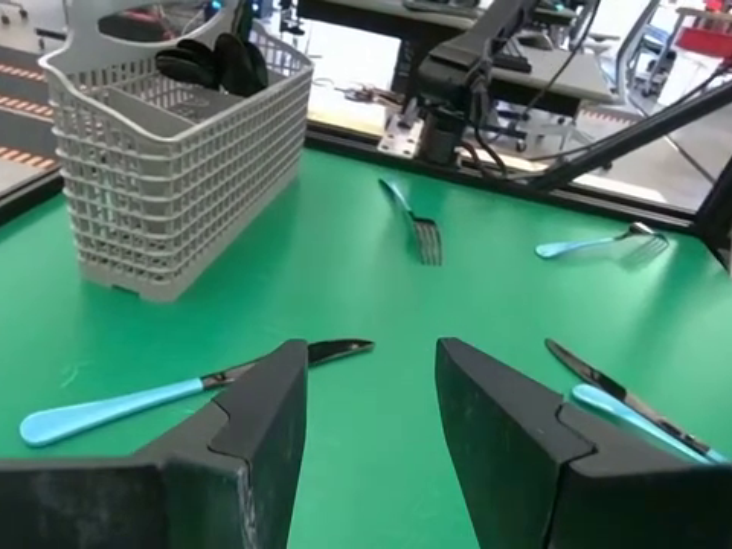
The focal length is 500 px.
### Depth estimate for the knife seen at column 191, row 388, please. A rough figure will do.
31 centimetres

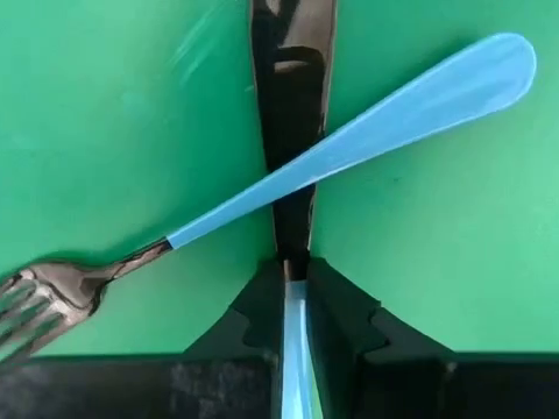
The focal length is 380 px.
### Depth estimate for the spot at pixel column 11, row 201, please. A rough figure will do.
9 centimetres

